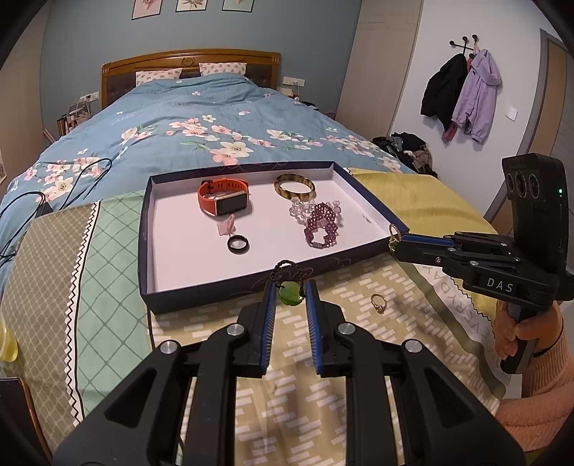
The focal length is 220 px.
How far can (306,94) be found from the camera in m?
2.22

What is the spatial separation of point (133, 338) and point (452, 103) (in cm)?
187.3

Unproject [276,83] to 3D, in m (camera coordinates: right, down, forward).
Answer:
(-0.131, -1.519, 1.914)

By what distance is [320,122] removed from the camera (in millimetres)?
1102

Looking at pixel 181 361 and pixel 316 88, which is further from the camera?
pixel 316 88

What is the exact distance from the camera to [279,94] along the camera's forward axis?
162.2cm

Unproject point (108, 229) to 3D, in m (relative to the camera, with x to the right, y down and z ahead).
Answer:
(-0.224, -0.002, 0.206)

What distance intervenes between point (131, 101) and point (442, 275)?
6.041 feet

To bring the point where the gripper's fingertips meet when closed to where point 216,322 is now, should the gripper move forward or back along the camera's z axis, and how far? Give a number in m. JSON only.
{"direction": "forward", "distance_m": 0.033}

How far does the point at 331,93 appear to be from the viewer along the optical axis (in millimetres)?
2307

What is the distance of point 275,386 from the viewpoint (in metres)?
0.13

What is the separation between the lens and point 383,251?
256 millimetres

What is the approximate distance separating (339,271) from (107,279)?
245 millimetres

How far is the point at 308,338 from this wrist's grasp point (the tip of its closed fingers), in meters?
0.07

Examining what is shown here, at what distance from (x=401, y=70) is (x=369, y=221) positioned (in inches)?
83.12

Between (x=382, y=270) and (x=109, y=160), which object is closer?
(x=382, y=270)

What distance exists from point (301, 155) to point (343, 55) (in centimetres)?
235.2

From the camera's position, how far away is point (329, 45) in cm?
183.1

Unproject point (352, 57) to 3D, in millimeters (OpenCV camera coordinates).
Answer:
(750, -2072, 1948)

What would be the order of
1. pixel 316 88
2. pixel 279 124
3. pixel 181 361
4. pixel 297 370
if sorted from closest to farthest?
pixel 181 361 → pixel 297 370 → pixel 279 124 → pixel 316 88

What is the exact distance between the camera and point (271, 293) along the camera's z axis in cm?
10.9

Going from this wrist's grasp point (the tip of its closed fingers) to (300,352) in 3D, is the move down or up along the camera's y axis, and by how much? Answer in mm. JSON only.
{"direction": "down", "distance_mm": 62}

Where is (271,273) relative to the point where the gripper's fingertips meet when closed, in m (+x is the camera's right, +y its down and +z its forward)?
(-0.014, 0.000, 0.048)

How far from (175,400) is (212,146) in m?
0.58

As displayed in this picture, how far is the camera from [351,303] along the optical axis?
0.660ft

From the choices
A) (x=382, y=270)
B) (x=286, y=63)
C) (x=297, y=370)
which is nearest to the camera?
(x=297, y=370)

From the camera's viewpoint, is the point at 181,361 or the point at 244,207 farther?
the point at 244,207
